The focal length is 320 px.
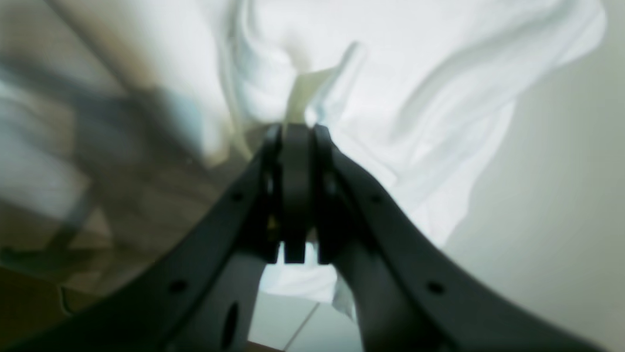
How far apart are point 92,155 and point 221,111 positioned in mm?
59

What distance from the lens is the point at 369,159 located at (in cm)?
15.0

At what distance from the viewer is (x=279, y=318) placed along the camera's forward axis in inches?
8.45

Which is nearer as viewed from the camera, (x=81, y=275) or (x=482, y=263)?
(x=81, y=275)

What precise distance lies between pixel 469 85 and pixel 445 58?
1.7cm

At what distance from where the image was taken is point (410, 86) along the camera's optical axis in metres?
0.15

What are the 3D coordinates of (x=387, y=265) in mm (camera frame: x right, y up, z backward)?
(15, -18, -65)

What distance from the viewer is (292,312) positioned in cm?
21.6

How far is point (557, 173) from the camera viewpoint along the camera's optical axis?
0.760 feet

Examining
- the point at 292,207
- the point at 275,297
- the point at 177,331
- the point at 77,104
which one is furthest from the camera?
the point at 275,297

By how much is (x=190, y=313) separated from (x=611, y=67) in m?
0.28

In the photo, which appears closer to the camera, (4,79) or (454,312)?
(454,312)

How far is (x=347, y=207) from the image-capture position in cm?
8.5

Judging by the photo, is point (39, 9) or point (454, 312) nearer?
point (454, 312)

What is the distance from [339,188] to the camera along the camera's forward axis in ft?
0.31

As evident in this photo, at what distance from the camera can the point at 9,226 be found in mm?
142

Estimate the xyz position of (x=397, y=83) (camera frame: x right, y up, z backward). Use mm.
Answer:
(40, 43, -150)

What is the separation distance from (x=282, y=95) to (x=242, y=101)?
1.7 centimetres

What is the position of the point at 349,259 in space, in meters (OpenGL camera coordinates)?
(0.010, -0.023, -0.088)

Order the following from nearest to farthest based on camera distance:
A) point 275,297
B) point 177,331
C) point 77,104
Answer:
point 177,331
point 77,104
point 275,297

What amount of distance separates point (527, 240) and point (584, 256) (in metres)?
0.07

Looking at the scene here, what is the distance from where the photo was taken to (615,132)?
0.23 m

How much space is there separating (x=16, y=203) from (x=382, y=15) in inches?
7.17
